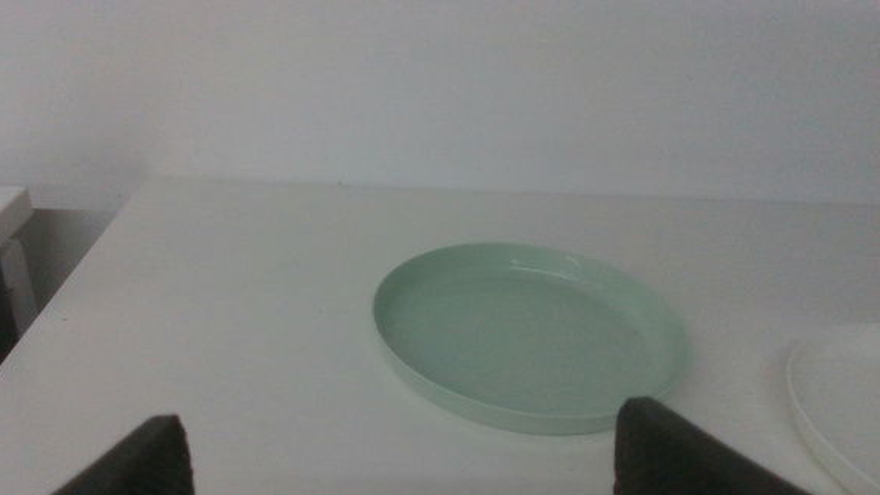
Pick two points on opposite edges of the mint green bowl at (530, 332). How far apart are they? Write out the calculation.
Physical span ≈ 18.2 cm
Edges: (373, 302), (680, 375)
Apparent span = √((680 − 373)² + (375 − 302)²) = 316 px
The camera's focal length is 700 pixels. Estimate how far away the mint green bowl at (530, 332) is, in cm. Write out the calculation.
Distance = focal length × physical span ÷ apparent span = 700 × 18.2 ÷ 316 = 40.3 cm
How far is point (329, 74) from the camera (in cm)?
57.7
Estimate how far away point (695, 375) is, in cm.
40.0
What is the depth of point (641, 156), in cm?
61.7
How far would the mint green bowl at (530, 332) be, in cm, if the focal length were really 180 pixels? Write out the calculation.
Distance = focal length × physical span ÷ apparent span = 180 × 18.2 ÷ 316 = 10.4 cm
